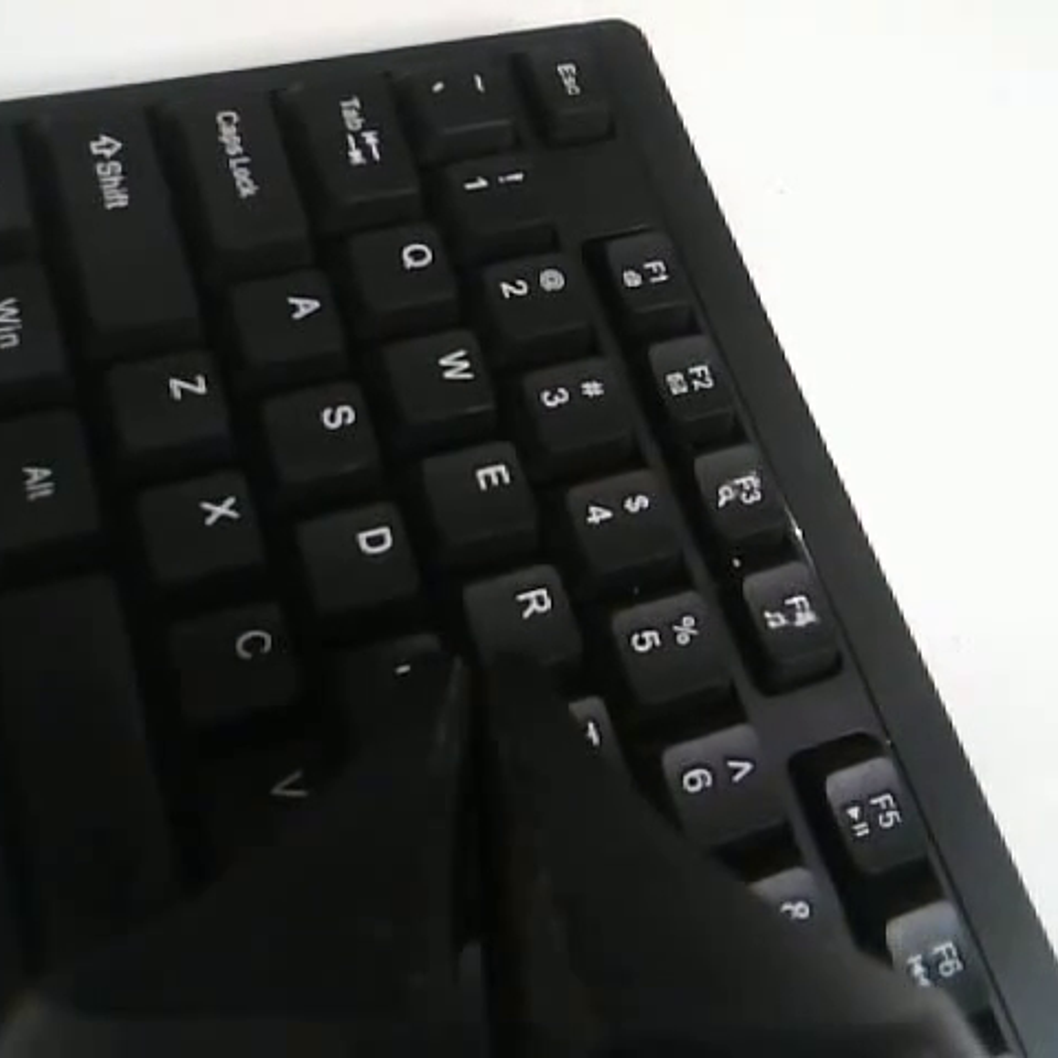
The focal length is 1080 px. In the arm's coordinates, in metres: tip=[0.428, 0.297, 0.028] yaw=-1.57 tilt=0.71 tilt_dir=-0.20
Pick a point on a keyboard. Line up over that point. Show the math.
Keyboard: pixel (45, 353)
Where the gripper would land: (443, 799)
Error right in the picture ≈ -0.056 m
Error up in the picture ≈ 0.057 m
Picture right, in the arm's axes = (cos(yaw), sin(yaw)) = (cos(-1.57), sin(-1.57)) = (0.001, -1.000)
Picture up, in the arm's axes = (-sin(yaw), cos(yaw)) = (1.000, 0.001)
Move = error right × picture right + error up × picture up = -0.056 × (0.001, -1.000) + 0.057 × (1.000, 0.001) = (0.057, 0.056) m
Target = tip + move = (0.428, 0.297) + (0.057, 0.056) = (0.485, 0.353) m
Length of the move = √(0.057² + 0.056²) = 0.080 m
Lined up already (within 0.02 m)? 0.080 ≥ 0.02, so no
